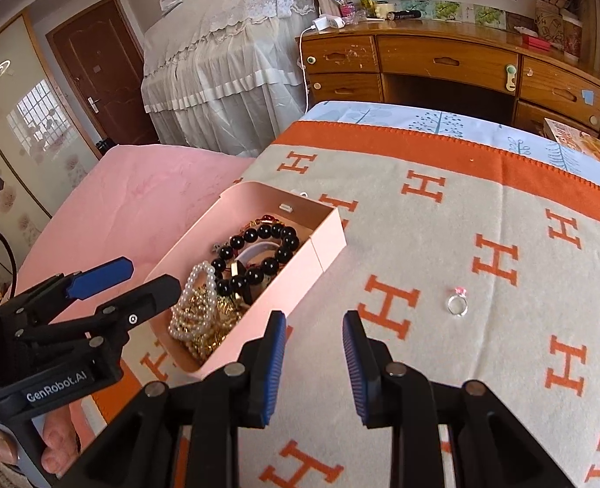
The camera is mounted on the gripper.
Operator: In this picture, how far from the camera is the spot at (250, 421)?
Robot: 6.5cm
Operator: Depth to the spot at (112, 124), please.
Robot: 221.6cm
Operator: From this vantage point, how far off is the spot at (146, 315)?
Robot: 12.0cm
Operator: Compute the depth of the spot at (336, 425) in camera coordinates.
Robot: 15.7cm
